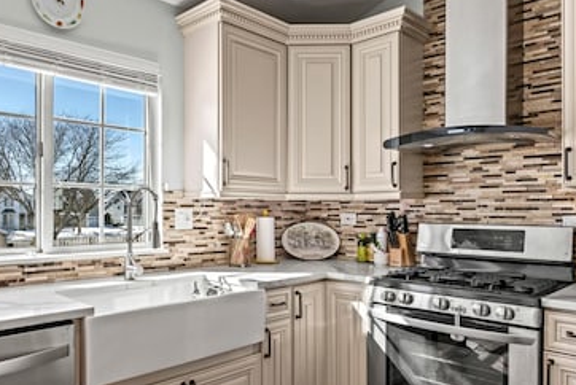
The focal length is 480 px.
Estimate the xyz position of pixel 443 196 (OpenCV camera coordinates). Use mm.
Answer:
(935, 31, 3090)

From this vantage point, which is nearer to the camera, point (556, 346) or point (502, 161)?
point (556, 346)

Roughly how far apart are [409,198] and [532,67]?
37.6 inches

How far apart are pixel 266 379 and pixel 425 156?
170 centimetres

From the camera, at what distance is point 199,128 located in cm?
279

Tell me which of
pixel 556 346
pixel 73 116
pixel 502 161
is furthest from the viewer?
pixel 502 161

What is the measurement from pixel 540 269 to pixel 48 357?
2377 millimetres

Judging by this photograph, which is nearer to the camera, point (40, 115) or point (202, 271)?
point (40, 115)

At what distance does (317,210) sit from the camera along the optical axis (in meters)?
3.59

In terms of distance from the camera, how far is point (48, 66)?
2.23 meters

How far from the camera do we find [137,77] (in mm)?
2636

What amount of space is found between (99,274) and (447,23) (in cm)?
236

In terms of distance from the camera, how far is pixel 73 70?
2340 mm

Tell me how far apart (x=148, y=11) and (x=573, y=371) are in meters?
2.67

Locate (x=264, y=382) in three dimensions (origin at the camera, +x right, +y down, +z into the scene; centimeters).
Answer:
(-12, 96, 240)

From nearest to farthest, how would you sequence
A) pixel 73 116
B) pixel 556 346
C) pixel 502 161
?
pixel 556 346 → pixel 73 116 → pixel 502 161

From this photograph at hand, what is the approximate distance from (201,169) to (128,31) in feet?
2.82

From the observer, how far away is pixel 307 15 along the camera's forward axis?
358 centimetres

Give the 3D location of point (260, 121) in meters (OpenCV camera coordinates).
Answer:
(-0.18, -0.43, 2.95)

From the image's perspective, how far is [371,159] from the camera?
3064 millimetres

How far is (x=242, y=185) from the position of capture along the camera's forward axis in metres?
2.82

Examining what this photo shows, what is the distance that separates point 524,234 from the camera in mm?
2713

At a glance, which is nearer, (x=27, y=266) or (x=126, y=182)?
(x=27, y=266)
